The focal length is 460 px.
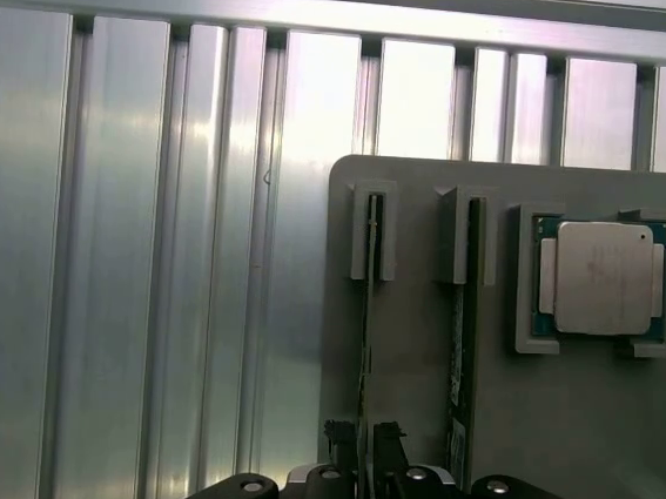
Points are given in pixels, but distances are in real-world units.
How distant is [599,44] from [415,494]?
0.200 metres

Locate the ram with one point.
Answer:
(370, 317)

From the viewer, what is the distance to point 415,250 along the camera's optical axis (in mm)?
185

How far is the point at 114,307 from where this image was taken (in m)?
0.190

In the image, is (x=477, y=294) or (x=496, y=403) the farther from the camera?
(x=496, y=403)

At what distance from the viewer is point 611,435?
18.4cm

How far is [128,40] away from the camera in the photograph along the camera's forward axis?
0.194 m

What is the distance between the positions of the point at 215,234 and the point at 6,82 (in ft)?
0.344

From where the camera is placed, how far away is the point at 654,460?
18.4 cm

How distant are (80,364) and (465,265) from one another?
0.158 meters

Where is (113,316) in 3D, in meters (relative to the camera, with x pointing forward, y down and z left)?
(0.189, 0.027, 0.090)

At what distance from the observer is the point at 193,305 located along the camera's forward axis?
0.190 m

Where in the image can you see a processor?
(603, 276)

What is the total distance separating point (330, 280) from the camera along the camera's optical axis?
0.187 m

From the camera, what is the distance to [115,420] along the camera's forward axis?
0.188 m

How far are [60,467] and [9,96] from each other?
6.03 inches

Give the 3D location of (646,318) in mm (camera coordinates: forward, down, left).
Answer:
(173, 27, -120)

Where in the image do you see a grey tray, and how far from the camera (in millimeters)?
(415,366), 183 millimeters
